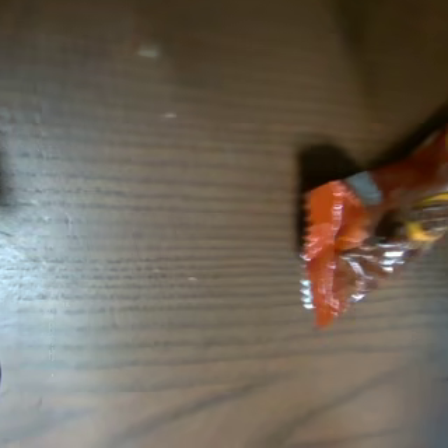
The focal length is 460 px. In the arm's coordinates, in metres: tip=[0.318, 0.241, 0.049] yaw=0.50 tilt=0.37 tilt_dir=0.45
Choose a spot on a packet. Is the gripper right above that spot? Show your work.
Packet: pixel (381, 212)
Spot straight below the gripper: (151, 231)
Gap right in the image ≈ 0.072 m
Gap up in the image ≈ 0.004 m
Image right, in the arm's axes = (cos(yaw), sin(yaw)) = (cos(0.50), sin(0.50)) = (0.878, 0.479)
Image up, in the arm's axes = (-sin(yaw), cos(yaw)) = (-0.479, 0.878)
Move = gap right × image right + gap up × image up = 0.072 × (0.878, 0.479) + 0.004 × (-0.479, 0.878) = (0.061, 0.038) m
Target = tip + move = (0.318, 0.241) + (0.061, 0.038) = (0.379, 0.279) m
Length of the move = √(0.061² + 0.038²) = 0.072 m
Lined up (within 0.02 m)? 0.072 ≥ 0.02, so no
